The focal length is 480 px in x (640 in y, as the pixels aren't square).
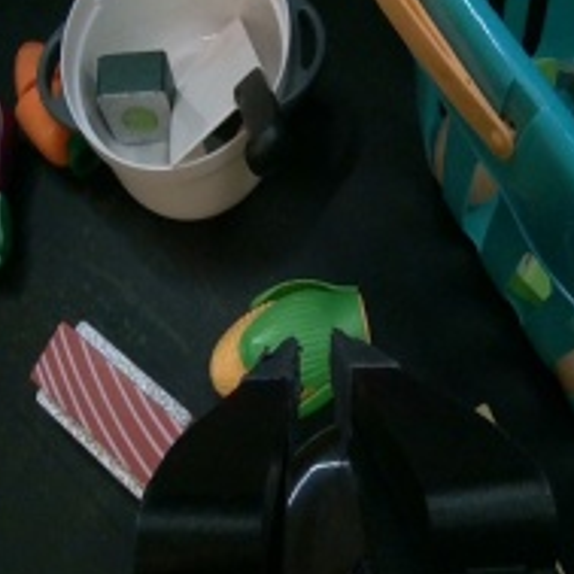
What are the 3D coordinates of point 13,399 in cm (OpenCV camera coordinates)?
(-14.7, 4.5, 25.6)

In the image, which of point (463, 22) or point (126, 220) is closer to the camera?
point (463, 22)

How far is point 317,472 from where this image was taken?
21.5 centimetres

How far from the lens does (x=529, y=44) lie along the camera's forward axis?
27.5 cm

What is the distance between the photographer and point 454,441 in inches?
3.29

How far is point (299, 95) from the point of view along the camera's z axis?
9.50 inches

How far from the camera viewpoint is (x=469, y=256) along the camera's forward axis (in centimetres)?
26.1

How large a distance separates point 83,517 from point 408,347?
177 mm

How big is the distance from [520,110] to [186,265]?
0.605 ft

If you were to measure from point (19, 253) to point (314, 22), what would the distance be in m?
0.194

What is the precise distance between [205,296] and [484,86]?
0.548 ft

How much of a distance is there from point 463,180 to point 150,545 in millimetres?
197

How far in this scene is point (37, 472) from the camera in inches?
9.63

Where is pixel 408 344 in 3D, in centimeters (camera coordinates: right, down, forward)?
(6.4, 2.3, 25.0)

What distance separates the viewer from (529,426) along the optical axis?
0.235 metres

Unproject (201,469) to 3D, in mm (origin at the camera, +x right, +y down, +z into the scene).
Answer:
(-14, 23, 79)

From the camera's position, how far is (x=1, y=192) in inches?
10.62

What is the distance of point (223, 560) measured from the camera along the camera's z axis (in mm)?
70

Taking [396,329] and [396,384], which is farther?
[396,329]

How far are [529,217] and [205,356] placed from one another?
16.6 cm

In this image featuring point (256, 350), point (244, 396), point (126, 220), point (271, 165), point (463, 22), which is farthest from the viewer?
point (126, 220)

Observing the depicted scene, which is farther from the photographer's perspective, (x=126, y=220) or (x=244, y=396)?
(x=126, y=220)

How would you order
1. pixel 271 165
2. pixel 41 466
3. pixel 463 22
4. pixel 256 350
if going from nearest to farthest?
1. pixel 463 22
2. pixel 271 165
3. pixel 256 350
4. pixel 41 466
